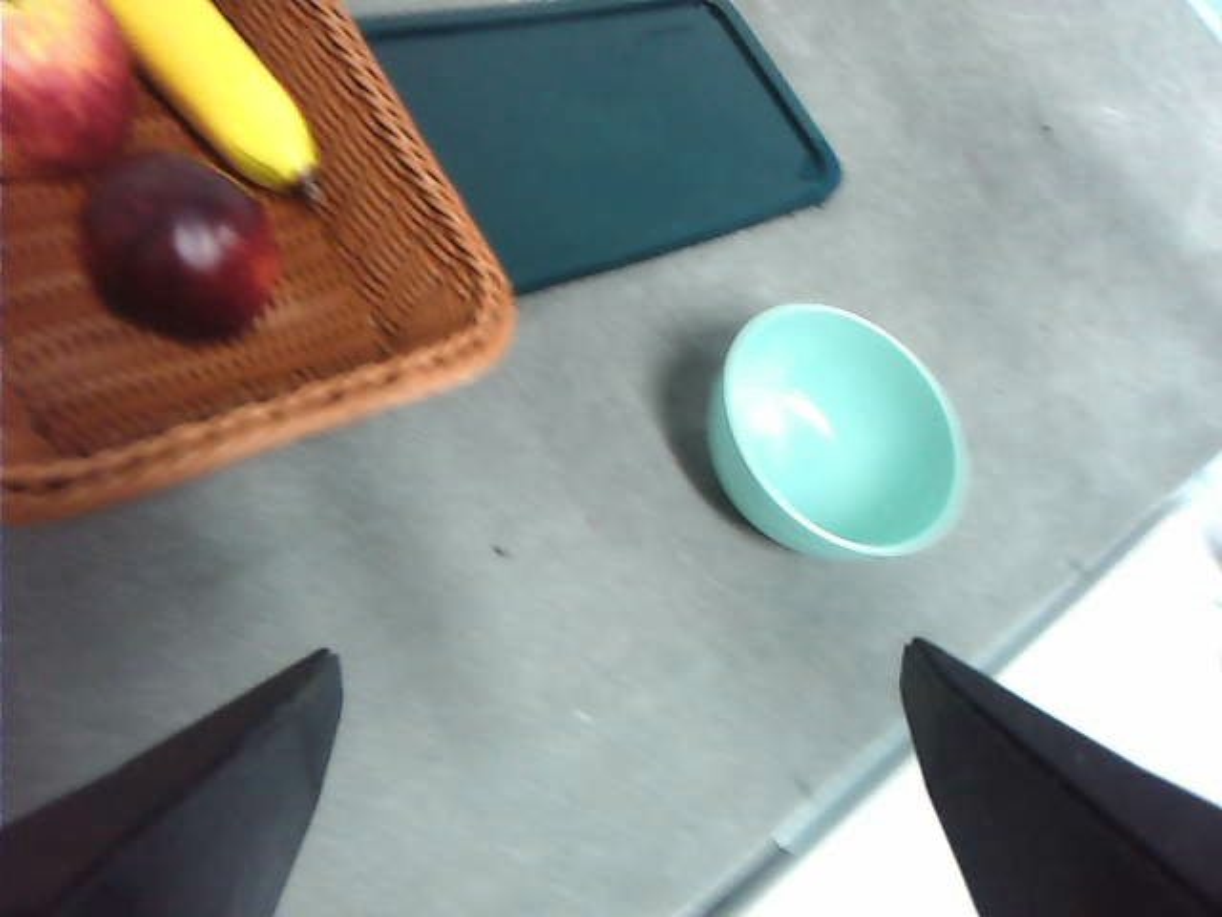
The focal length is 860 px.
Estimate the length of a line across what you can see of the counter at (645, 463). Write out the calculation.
True span ≈ 25.6 cm
Opposite edges: (525, 298), (857, 754)
Span in pixels = √((857 − 525)² + (754 − 298)²) = 564 px
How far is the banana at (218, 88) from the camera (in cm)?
33.3
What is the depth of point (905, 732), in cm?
39.5
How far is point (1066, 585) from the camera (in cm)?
46.9
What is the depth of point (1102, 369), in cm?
55.8
